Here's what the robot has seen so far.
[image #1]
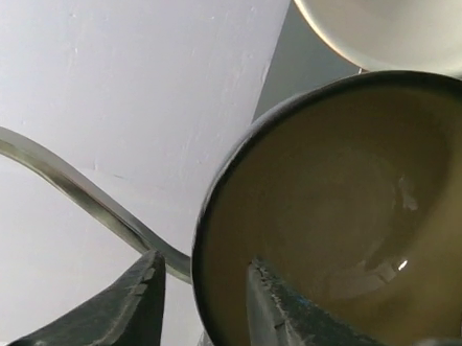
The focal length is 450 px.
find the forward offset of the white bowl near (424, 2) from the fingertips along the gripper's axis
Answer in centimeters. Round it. The white bowl near (424, 2): 11cm.
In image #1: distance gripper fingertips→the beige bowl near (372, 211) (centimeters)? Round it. Close to 7cm.
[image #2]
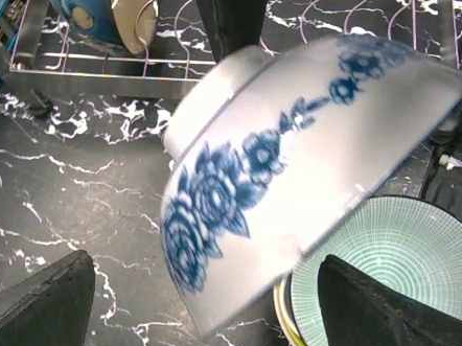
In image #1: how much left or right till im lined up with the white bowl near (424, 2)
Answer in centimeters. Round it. Best guess: 9cm right.
